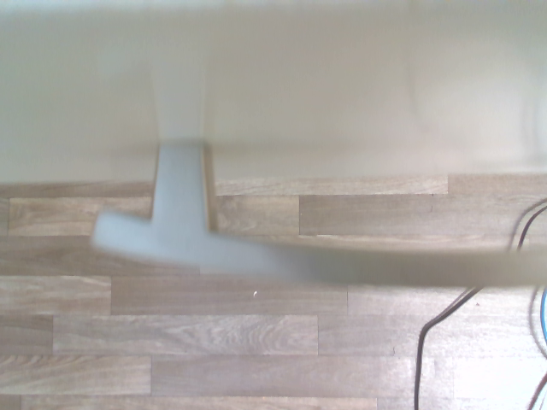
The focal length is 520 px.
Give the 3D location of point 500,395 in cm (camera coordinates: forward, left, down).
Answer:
(83.2, -35.9, 31.0)

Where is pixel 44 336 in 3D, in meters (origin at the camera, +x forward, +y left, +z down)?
(0.869, 0.381, 0.226)

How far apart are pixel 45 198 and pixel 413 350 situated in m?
0.657

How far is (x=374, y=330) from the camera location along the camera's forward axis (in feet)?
2.770

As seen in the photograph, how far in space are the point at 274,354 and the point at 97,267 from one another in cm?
32.8

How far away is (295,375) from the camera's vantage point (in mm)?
847

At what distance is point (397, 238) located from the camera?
0.849 meters

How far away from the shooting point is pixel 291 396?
845 mm

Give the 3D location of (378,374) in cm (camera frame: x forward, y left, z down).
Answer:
(84.1, -16.7, 28.1)

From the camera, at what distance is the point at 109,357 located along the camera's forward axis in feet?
2.826

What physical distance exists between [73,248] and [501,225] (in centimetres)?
70.2

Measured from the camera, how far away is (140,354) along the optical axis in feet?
2.819

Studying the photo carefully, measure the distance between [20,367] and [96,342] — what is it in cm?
13.5

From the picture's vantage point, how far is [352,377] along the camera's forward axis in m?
0.843

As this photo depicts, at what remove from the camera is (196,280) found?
0.861 m

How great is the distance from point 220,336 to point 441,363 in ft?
1.174

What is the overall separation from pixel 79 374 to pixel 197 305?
0.226 meters

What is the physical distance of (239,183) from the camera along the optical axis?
0.866 meters
